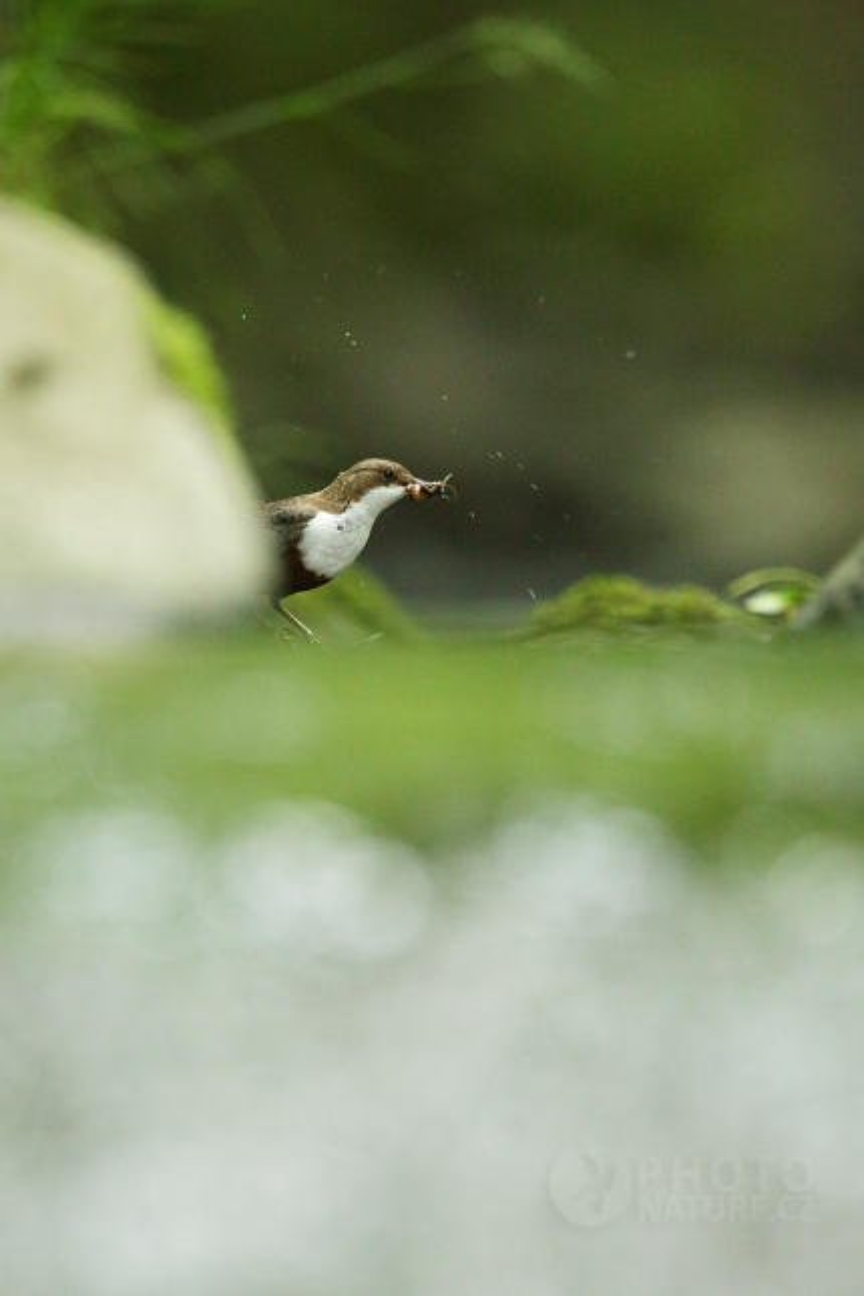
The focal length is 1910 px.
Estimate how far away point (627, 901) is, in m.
1.243
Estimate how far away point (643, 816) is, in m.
1.273
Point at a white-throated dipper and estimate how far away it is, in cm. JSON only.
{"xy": [334, 525], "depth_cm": 123.7}
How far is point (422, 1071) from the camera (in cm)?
121.6
